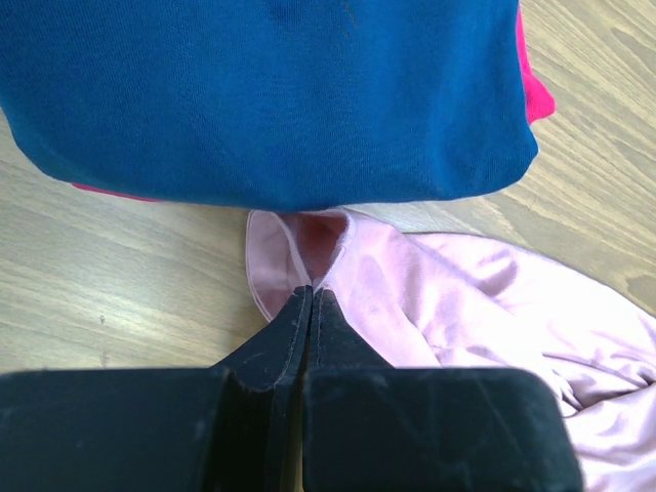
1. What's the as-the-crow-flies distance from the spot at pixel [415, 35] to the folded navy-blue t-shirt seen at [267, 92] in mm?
57
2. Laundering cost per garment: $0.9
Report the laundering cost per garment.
$0.9 per garment
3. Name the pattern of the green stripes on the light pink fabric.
The light pink fabric has no green stripes; it is plain.
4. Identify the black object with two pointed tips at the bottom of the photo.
a robot gripper
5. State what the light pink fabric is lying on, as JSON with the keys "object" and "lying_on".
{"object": "light pink fabric", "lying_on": "wood-grain surface"}
